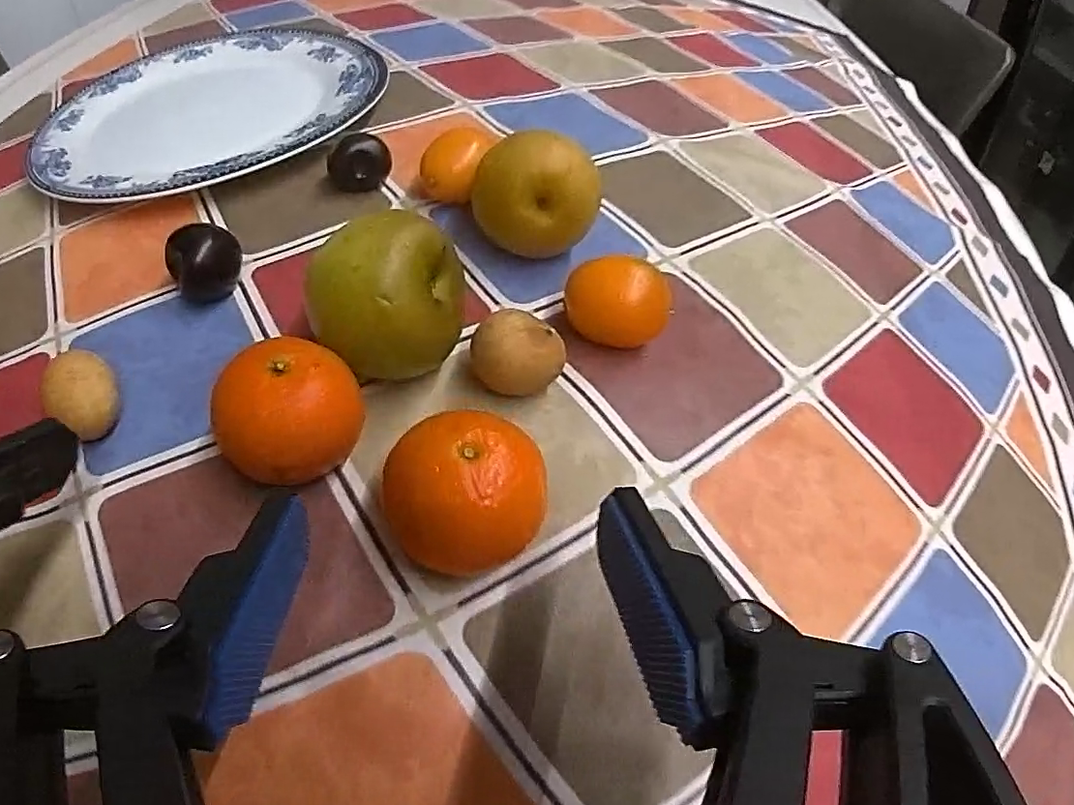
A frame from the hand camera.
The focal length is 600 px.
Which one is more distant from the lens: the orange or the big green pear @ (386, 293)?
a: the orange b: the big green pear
b
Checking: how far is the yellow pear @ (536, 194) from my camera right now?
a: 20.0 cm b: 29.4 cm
a
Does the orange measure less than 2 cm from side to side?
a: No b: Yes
a
